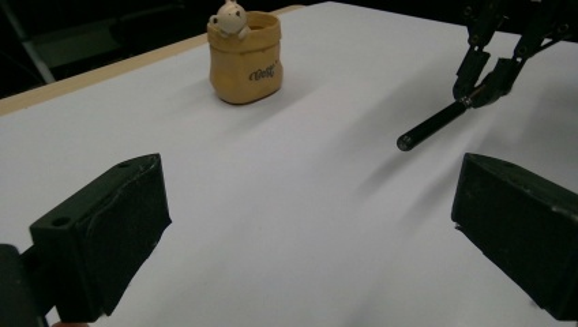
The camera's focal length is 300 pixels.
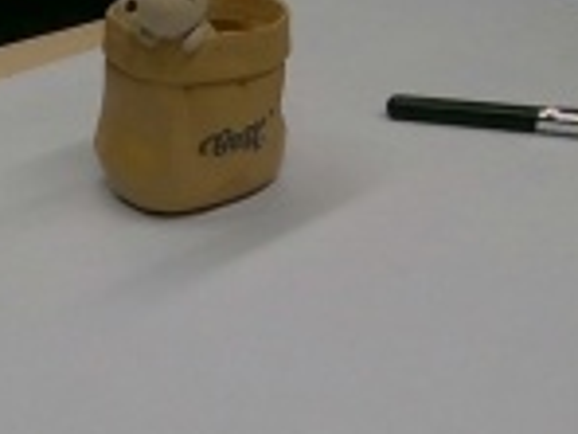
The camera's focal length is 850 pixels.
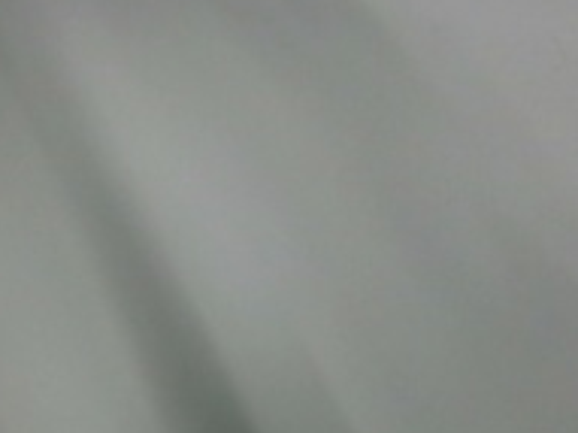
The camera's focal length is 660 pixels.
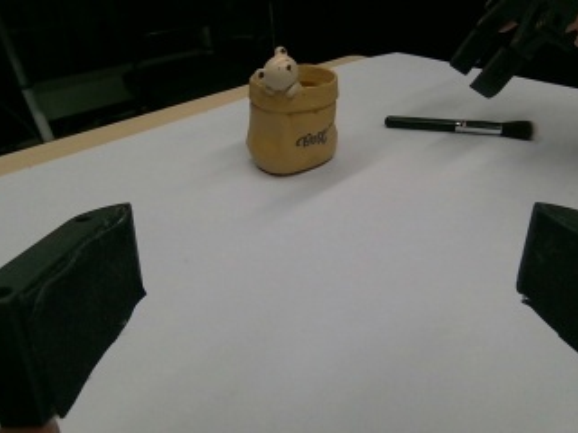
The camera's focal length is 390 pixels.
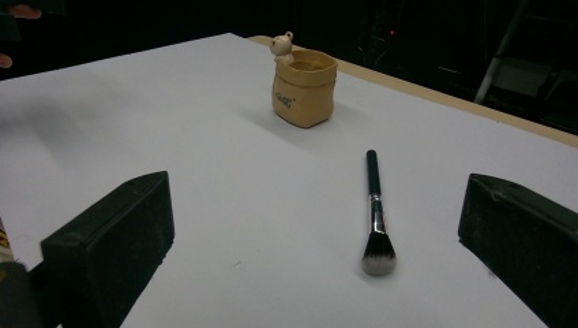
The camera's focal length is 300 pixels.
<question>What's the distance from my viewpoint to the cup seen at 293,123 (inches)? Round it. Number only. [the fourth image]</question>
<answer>13</answer>
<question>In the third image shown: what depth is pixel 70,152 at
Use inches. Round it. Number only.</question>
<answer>8</answer>
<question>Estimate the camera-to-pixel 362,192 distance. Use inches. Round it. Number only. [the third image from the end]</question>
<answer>7</answer>
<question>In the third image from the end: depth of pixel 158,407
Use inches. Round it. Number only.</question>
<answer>6</answer>
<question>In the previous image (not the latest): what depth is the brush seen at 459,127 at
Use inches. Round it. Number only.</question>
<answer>16</answer>
